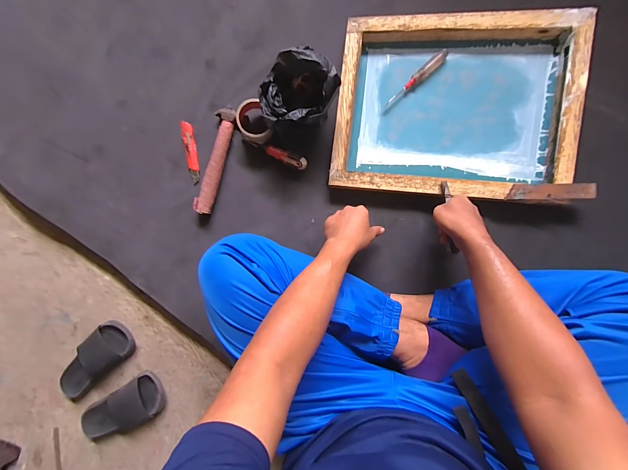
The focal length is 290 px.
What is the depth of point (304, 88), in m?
0.545
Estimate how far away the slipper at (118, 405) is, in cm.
77.1
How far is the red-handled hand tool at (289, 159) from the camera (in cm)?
68.4
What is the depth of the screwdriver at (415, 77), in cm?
64.1
